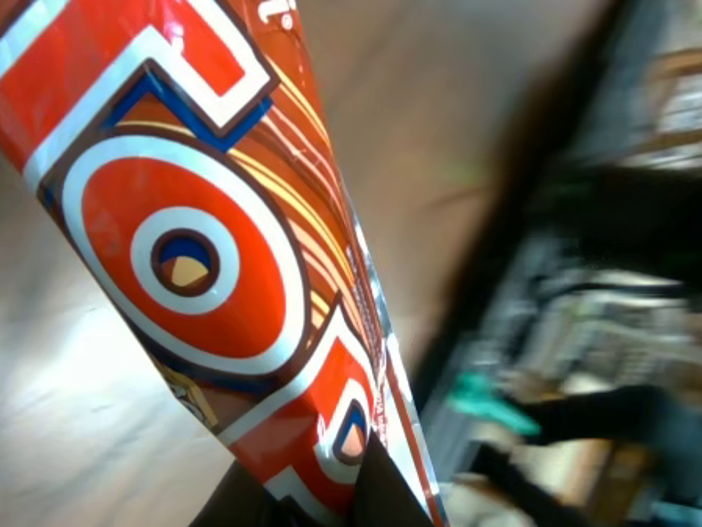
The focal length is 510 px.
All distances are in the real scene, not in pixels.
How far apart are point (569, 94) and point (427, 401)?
0.22m

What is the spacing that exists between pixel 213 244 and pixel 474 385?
0.889 feet

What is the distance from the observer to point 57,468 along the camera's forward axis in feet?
0.55

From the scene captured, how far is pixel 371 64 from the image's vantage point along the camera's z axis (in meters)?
0.23

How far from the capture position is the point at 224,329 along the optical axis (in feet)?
0.20

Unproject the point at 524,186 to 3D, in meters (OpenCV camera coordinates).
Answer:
(0.106, -0.047, 0.320)

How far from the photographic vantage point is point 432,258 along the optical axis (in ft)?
0.94

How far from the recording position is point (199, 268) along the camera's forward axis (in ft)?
0.20

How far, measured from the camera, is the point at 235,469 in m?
0.07

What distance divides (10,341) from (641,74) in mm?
409

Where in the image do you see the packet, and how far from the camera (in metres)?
(191, 254), 0.059 metres

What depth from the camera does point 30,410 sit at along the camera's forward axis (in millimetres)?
158

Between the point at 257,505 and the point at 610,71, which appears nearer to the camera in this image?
the point at 257,505

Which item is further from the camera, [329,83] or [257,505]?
[329,83]

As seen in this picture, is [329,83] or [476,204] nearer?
[329,83]

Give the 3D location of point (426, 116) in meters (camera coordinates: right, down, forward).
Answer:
(0.037, -0.075, 0.262)

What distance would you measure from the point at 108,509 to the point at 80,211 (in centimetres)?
17.4

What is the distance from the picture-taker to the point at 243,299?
0.06 meters
